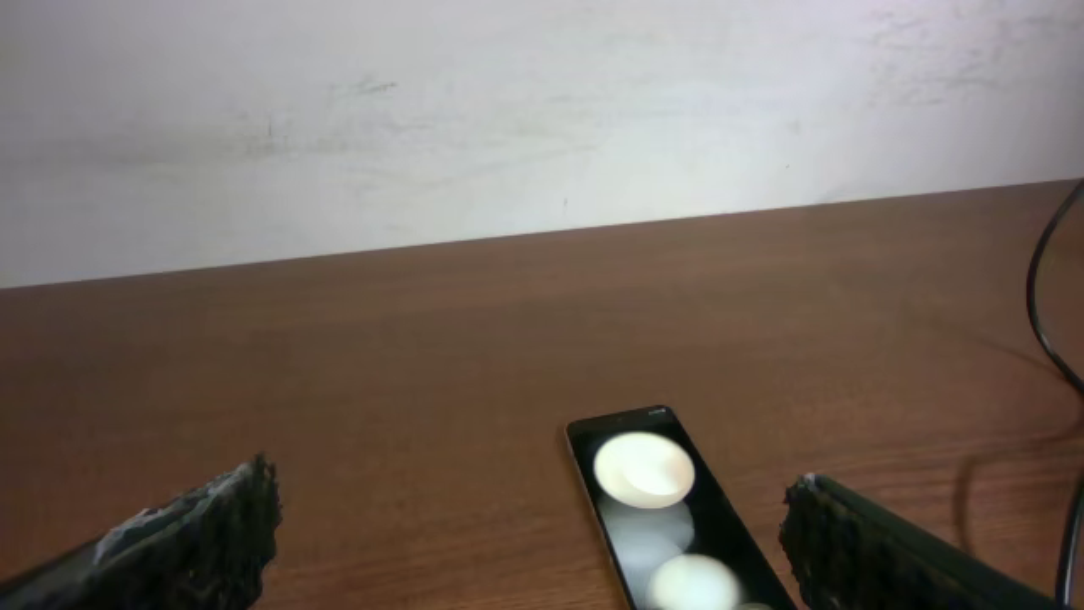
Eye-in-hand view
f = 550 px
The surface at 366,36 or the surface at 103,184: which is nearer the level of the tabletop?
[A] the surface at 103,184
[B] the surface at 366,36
A
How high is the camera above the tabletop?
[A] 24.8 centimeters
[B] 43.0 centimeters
A
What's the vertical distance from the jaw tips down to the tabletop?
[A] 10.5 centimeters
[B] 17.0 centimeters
B
